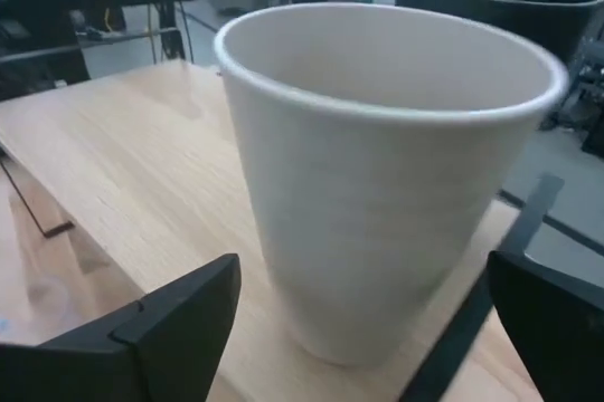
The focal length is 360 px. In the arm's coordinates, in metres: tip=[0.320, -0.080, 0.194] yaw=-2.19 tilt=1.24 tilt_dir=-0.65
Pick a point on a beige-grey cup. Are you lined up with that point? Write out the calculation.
Beige-grey cup: pixel (384, 191)
Going straight down, the gripper lands at: (347, 339)
Error right in the picture ≈ -0.002 m
Error up in the picture ≈ -0.013 m, ignoring height (the point only appears above the landing spot because of the viewpoint)
Picture right, in the arm's axes = (cos(yaw), sin(yaw)) = (cos(-2.19), sin(-2.19)) = (-0.580, -0.814)
Picture up, in the arm's axes = (-sin(yaw), cos(yaw)) = (0.814, -0.580)
Move = error right × picture right + error up × picture up = -0.002 × (-0.580, -0.814) + (-0.013) × (0.814, -0.580) = (-0.009, 0.009) m
Goal = tip + move = (0.320, -0.080) + (-0.009, 0.009) = (0.311, -0.071) m
Length of the move = √((-0.009)² + 0.009²) = 0.013 m
Lined up (within 0.02 m)? 0.013 < 0.02, so yes
